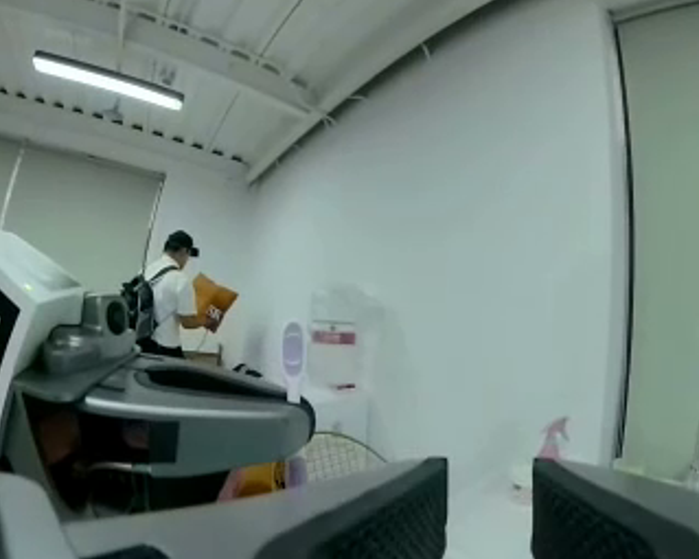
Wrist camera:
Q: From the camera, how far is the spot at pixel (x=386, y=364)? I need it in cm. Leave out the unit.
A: 155.5
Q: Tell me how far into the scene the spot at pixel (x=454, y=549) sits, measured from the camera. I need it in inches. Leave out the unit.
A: 19.6
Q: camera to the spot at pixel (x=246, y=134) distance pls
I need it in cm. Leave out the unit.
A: 371.1
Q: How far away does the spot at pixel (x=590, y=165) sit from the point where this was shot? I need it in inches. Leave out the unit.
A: 32.5
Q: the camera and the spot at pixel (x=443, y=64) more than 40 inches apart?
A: Yes
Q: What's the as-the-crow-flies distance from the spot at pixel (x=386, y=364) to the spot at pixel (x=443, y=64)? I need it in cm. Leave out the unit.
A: 164.7
